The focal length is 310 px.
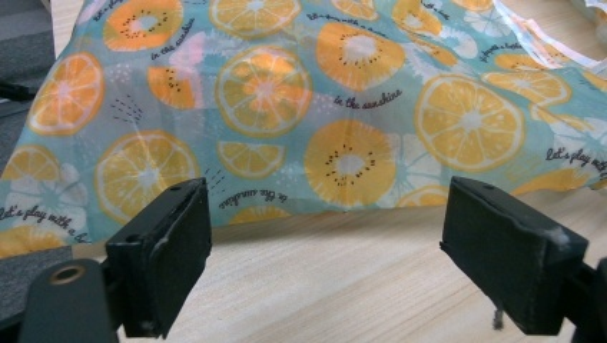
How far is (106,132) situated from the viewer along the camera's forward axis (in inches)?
6.57

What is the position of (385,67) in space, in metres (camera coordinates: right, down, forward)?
(0.043, -0.055, 0.164)

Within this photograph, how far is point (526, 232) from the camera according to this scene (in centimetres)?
6.7

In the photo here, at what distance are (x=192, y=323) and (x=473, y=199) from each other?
0.14m

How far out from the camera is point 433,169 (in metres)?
0.17

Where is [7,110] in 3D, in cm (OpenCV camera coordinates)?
(-102.4, -21.2, 107.0)

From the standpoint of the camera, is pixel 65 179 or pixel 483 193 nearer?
pixel 483 193

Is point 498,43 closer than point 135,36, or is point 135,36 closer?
point 135,36

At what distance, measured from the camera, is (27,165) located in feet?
0.53

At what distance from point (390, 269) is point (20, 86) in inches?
56.25

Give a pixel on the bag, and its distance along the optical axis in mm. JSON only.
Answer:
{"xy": [301, 107], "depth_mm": 169}

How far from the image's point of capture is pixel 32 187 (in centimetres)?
16.1

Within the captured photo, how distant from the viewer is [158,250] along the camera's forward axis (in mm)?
66

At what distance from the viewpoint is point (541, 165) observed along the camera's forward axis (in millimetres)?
167

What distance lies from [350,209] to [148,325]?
127 millimetres

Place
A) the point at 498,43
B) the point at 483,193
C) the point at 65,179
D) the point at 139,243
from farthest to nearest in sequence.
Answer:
the point at 498,43
the point at 65,179
the point at 483,193
the point at 139,243

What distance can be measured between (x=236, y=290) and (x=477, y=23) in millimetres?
284

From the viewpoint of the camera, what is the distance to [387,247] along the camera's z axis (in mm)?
175
